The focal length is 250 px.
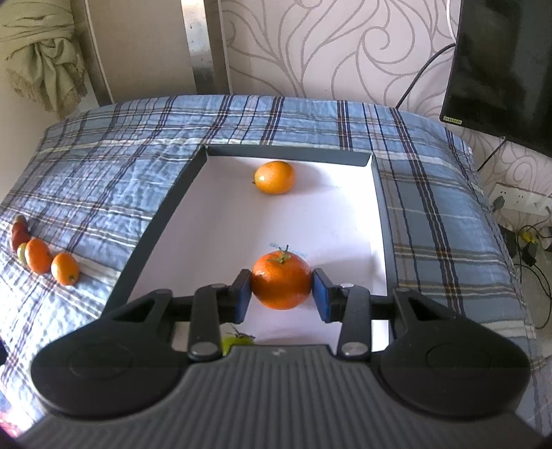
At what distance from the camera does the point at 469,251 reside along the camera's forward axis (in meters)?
0.192

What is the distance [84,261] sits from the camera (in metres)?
0.202

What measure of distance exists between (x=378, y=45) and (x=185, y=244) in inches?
19.03

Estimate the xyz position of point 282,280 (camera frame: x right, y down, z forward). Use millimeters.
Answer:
(1, 35, 128)

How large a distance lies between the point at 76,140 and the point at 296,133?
1.492 feet

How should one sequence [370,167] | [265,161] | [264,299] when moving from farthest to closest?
[265,161] → [370,167] → [264,299]

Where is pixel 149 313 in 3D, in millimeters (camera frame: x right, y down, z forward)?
(-43, 33, 72)

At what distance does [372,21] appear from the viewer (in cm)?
36.1

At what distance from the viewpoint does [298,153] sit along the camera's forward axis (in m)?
0.242

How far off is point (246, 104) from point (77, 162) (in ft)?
1.030

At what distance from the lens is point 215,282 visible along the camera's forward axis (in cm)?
18.4

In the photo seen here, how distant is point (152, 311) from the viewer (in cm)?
6.8

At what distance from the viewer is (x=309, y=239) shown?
0.208 m

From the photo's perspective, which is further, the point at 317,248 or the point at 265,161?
the point at 265,161

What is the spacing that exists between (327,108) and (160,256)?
318mm

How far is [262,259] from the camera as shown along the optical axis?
0.458 ft

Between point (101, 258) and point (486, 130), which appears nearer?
point (101, 258)

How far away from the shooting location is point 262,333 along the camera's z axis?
0.508ft

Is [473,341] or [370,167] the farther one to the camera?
[370,167]

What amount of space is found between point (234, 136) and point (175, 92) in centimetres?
29.1

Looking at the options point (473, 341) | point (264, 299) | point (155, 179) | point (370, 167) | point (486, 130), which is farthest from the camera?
point (486, 130)

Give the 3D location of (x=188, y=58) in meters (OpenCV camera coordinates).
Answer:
(-0.190, -0.318, 0.438)

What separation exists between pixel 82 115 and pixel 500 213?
3.822 ft
